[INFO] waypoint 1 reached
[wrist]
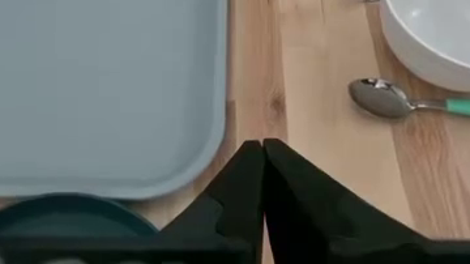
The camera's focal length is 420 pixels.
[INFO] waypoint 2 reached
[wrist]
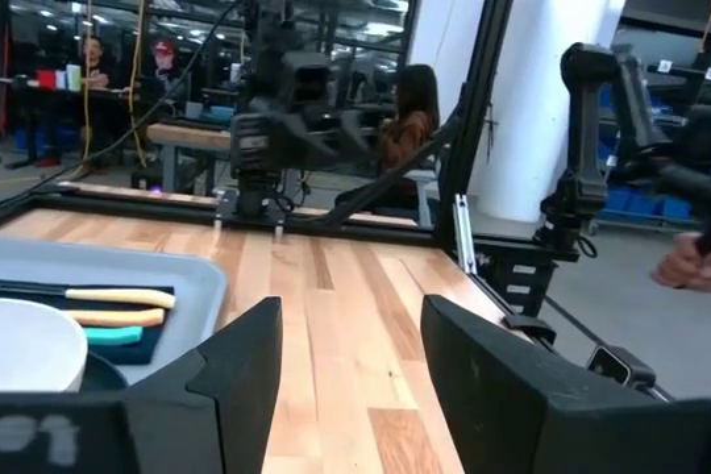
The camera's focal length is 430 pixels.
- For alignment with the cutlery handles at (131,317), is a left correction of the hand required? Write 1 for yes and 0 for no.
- 1
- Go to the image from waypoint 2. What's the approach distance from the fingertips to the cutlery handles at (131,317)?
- I'd say 265 millimeters.
